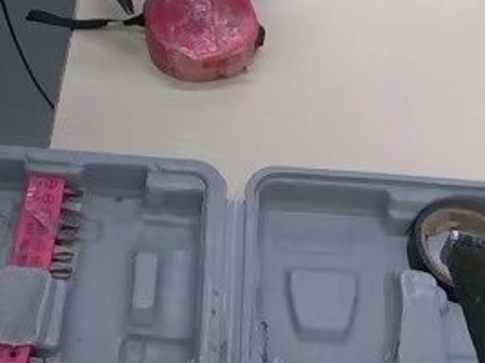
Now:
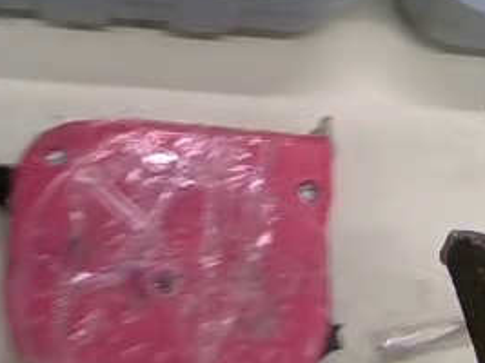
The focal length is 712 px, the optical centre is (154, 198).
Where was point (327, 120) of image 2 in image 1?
out of view
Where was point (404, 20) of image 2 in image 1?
out of view
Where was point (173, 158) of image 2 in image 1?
out of view
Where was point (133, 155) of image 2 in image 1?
out of view
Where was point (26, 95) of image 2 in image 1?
out of view
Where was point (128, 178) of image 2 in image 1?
out of view
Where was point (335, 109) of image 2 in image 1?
out of view
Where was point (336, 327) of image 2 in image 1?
out of view
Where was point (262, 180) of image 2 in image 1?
out of view
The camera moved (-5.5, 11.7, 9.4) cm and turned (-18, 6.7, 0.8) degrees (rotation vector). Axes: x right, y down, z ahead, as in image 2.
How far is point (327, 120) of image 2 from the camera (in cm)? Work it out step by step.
Same point in image 1: out of view, so can't triangulate
Estimated depth ≈ 15.2 cm
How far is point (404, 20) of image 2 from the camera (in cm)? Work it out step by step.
Same point in image 1: out of view, so can't triangulate
Estimated depth ≈ 15.9 cm
